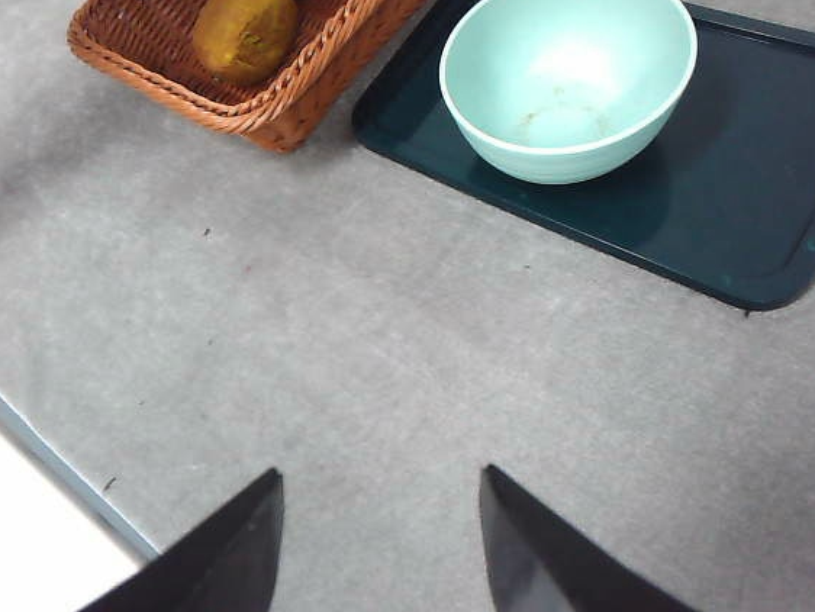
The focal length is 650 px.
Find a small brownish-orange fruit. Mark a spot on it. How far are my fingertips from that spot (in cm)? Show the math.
Where the fingertips would meet: at (383, 488), depth ≈ 12.3 cm
Small brownish-orange fruit: at (247, 26), depth ≈ 40.6 cm
Forward = object depth − fingertip depth = 40.6 − 12.3 = 28.3 cm
Right of the fingertips ≈ -8.2 cm
Down from the fingertips ≈ -21.8 cm
Total distance = √(forward² + right² + down²) = √(28.3² + (-8.2)² + (-21.8)²) = 36.7 cm
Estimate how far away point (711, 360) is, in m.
0.30
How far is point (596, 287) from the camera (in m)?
0.33
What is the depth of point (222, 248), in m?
0.40
